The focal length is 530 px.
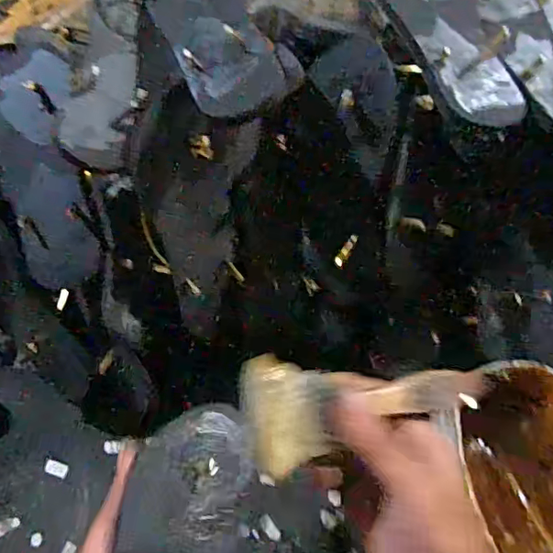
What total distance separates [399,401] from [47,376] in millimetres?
429

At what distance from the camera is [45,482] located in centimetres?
56.6

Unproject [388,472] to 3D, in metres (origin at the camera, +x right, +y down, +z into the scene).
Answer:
(0.057, 0.102, 0.298)

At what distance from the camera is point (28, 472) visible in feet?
1.874

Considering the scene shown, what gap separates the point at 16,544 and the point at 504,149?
24.01 inches

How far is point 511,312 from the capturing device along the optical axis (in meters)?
0.543

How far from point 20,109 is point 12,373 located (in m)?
0.301

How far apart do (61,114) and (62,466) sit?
370mm

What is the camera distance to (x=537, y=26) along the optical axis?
0.496 m

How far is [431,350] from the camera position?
545mm

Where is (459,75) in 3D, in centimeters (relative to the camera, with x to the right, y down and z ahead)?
(15.2, -17.1, 44.8)

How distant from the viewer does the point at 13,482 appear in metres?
0.568

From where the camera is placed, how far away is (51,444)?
0.580 meters

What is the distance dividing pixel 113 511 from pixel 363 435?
21.1 centimetres

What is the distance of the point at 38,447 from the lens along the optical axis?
580 mm

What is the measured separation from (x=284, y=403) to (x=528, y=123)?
342 mm

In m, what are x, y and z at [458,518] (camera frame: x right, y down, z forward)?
(0.093, 0.125, 0.301)

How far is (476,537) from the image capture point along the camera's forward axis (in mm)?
301
